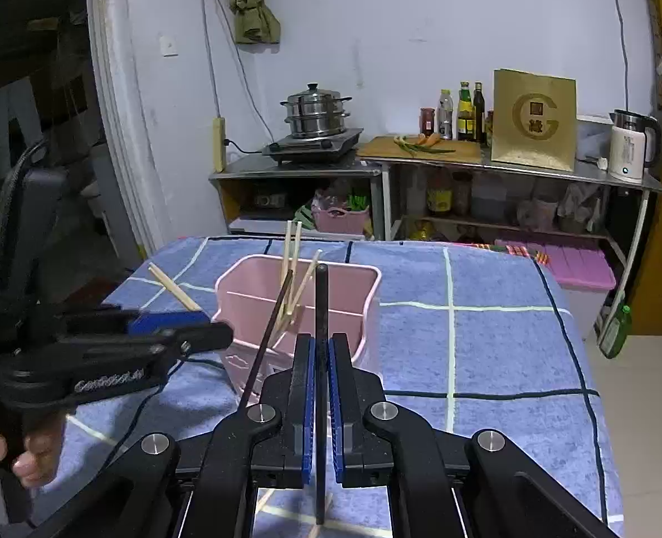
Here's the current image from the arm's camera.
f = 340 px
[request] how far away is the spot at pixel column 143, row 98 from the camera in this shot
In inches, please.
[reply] Roughly 39.3 inches from the viewpoint.
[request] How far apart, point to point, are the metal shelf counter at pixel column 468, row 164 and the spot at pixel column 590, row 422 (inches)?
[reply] I get 36.8 inches.
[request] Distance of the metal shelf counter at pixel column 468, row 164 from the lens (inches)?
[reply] 40.2 inches from the camera.
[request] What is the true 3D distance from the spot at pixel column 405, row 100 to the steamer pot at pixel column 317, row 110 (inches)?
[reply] It's about 17.5 inches.
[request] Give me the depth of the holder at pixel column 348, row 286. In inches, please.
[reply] That's 12.8 inches.
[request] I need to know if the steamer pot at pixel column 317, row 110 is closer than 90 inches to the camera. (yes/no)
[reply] yes
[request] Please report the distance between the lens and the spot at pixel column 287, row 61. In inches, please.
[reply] Its depth is about 58.7 inches.
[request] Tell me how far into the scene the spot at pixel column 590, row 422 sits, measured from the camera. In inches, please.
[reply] I'd say 9.9 inches.
